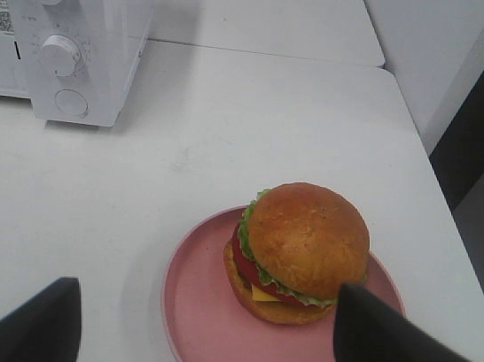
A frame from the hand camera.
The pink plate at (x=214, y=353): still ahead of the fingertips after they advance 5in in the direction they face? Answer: Yes
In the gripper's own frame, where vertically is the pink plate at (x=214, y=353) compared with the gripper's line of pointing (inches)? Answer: Down by 6.3in
